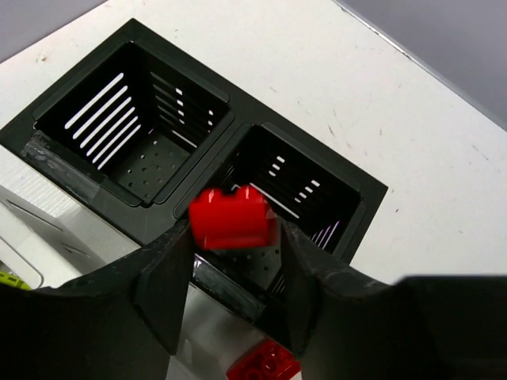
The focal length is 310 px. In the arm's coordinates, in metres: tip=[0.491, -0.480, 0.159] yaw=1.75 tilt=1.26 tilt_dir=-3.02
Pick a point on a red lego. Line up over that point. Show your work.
Red lego: pixel (240, 219)
Going straight down, the gripper lands at: (236, 227)
Offset right in the image ≈ 0.000 m
Offset up in the image ≈ -0.002 m
Image right, in the arm's axes = (cos(yaw), sin(yaw)) = (cos(1.75), sin(1.75)) = (-0.178, 0.984)
Image up, in the arm's axes = (-sin(yaw), cos(yaw)) = (-0.984, -0.178)
Move = offset right × image right + offset up × image up = 0.000 × (-0.178, 0.984) + (-0.002) × (-0.984, -0.178) = (0.002, 0.000) m
New position = tip + move = (0.491, -0.480) + (0.002, 0.000) = (0.493, -0.480) m
Distance to move = √(0.002² + 0.000²) = 0.002 m
Lined up before moving (within 0.02 m)? 0.002 < 0.02, so yes
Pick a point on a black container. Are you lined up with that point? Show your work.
Black container: pixel (139, 130)
Going straight down, the gripper lands at: (236, 227)
Offset right in the image ≈ -0.072 m
Offset up in the image ≈ 0.107 m
Image right, in the arm's axes = (cos(yaw), sin(yaw)) = (cos(1.75), sin(1.75)) = (-0.178, 0.984)
Image up, in the arm's axes = (-sin(yaw), cos(yaw)) = (-0.984, -0.178)
Move = offset right × image right + offset up × image up = -0.072 × (-0.178, 0.984) + 0.107 × (-0.984, -0.178) = (-0.092, -0.090) m
New position = tip + move = (0.491, -0.480) + (-0.092, -0.090) = (0.399, -0.570) m
Distance to move = √((-0.092)² + (-0.090)²) = 0.129 m
Lined up (within 0.02 m)? 0.129 ≥ 0.02, so no
